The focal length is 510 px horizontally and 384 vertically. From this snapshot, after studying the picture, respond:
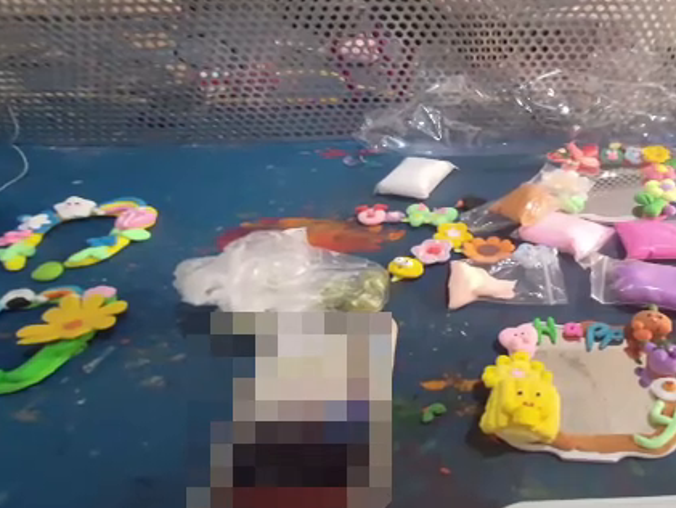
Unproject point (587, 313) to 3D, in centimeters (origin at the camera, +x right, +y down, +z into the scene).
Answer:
(16.5, 5.7, 32.1)

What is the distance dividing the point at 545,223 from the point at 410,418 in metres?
0.20

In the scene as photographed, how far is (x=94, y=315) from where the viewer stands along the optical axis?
42.1 cm

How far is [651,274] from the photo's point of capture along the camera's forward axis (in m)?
0.30

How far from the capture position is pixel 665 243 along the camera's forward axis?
0.33 m

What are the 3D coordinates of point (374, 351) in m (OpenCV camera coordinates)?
(0.023, 0.078, 0.331)

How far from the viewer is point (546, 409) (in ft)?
0.79

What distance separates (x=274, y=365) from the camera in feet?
1.07

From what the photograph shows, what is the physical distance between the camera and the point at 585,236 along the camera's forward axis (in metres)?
0.35

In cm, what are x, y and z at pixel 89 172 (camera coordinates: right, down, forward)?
(-23.1, -11.1, 62.6)

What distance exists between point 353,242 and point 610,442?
277mm

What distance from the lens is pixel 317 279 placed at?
374 millimetres

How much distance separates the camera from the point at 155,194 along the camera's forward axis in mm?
565

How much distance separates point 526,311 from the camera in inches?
13.07
